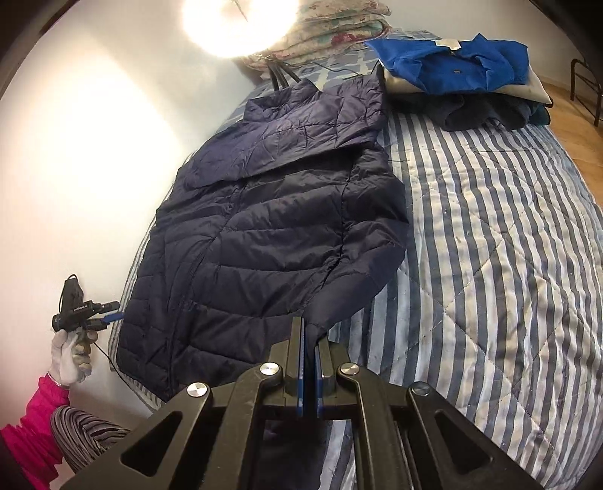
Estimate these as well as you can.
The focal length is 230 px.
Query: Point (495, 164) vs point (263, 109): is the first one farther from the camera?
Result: No.
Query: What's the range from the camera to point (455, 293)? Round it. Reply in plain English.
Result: Approximately 18 cm.
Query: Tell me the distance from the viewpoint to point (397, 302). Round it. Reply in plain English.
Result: Close to 21 cm.
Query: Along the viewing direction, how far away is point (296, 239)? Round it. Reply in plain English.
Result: I'd say 28 cm.
